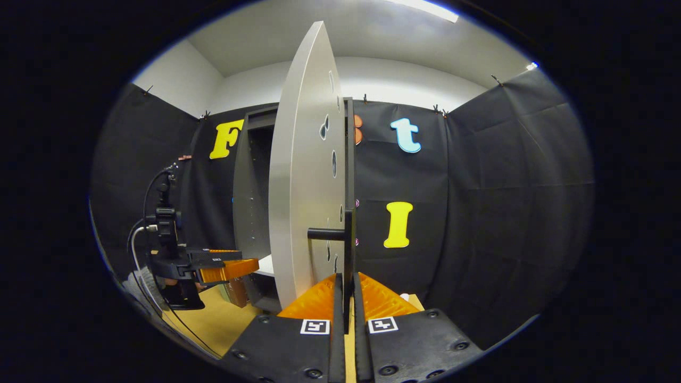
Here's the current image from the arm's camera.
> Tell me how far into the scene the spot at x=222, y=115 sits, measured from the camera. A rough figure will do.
I'd estimate 93 centimeters.
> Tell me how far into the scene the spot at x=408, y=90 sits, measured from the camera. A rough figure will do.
I'd estimate 102 centimeters.
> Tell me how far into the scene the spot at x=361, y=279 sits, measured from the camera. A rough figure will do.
I'd estimate 12 centimeters.
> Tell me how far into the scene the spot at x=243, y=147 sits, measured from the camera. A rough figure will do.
I'd estimate 51 centimeters.
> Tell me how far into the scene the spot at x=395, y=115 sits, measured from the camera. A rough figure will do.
I'd estimate 98 centimeters.
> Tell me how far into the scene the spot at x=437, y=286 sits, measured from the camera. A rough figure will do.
I'd estimate 88 centimeters.
